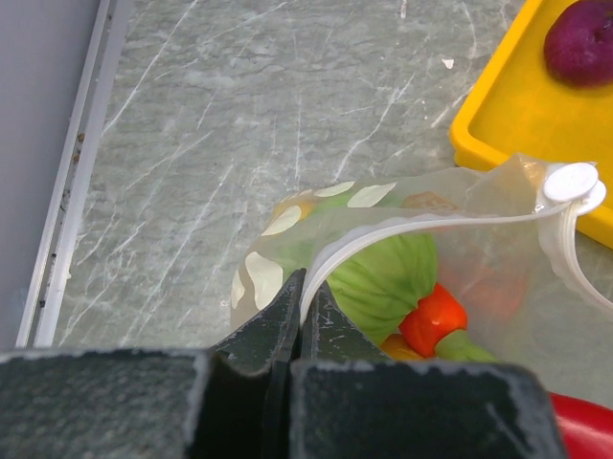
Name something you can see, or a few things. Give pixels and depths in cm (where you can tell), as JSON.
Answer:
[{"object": "yellow tray", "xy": [535, 134], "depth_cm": 35.9}, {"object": "zipper strip", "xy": [421, 225]}, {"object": "white slider", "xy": [575, 183], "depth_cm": 12.3}, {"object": "marble table", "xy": [238, 96], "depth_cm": 39.8}]

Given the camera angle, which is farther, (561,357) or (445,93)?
(445,93)

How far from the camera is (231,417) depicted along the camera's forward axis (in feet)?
0.144

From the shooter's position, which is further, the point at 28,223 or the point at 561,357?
the point at 28,223

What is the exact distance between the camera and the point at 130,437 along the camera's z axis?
31 mm

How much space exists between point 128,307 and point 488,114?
0.360 metres

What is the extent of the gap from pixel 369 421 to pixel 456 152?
340 mm

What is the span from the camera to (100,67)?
0.438 metres

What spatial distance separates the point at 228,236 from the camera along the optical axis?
366mm

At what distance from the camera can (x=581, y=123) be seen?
0.357m

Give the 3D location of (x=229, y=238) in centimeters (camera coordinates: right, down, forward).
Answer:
(-6.7, 0.8, 36.5)

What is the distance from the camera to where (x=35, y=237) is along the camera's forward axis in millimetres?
407

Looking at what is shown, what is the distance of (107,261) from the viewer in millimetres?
371

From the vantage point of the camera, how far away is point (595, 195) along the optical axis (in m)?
0.120

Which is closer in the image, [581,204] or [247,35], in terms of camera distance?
[581,204]

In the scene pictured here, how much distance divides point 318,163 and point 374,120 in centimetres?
6.6

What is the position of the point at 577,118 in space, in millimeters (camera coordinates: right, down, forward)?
(245, -101, 359)

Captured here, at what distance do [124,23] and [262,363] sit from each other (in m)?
0.466
